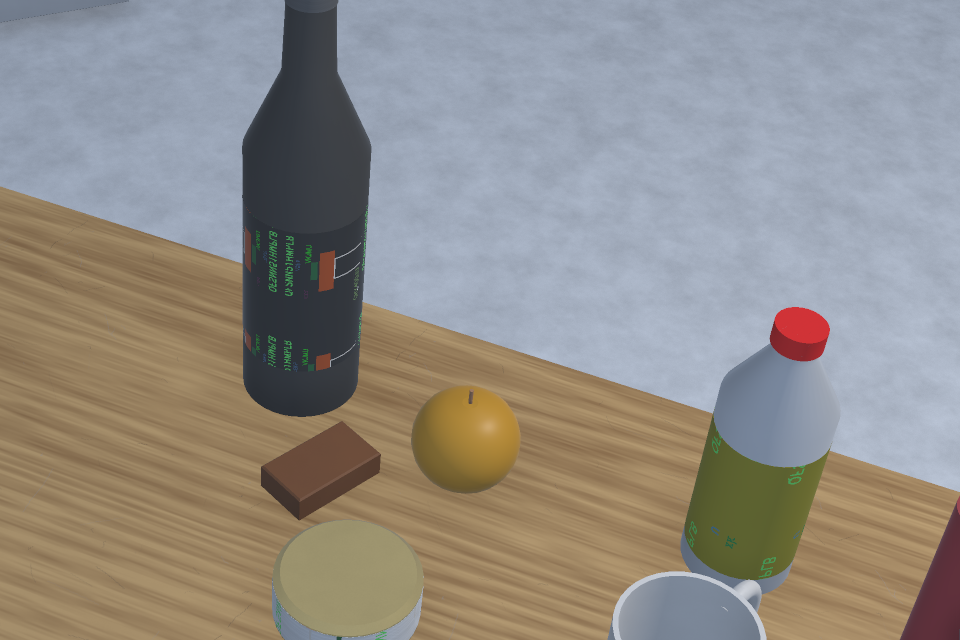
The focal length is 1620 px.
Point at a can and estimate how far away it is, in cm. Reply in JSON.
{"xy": [347, 584], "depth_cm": 89.9}
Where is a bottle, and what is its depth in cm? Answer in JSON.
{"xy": [763, 457], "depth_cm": 89.2}
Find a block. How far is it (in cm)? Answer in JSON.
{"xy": [320, 470], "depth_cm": 98.6}
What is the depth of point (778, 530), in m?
0.930
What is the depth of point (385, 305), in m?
2.117
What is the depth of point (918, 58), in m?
2.736
